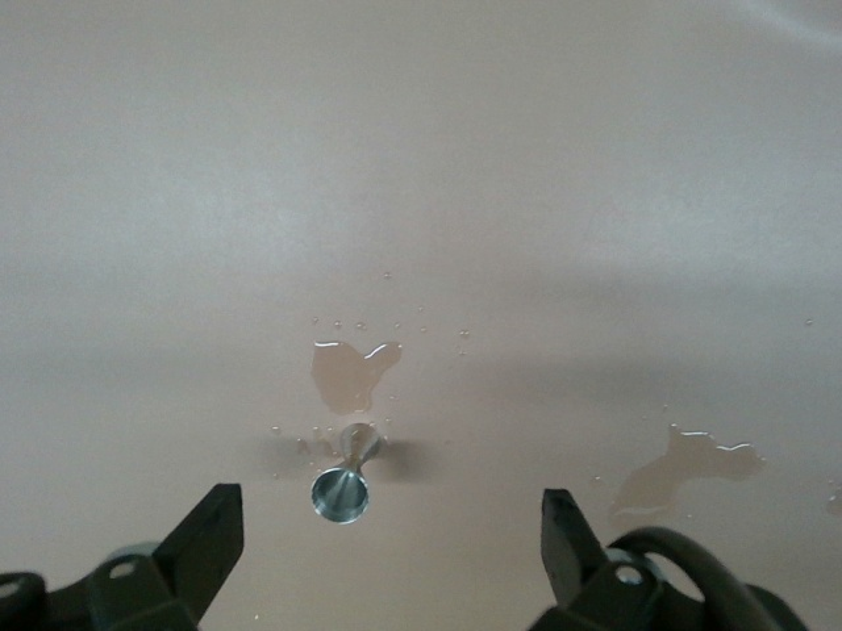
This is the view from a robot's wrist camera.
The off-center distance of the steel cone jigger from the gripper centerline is 2.3 in to the left.
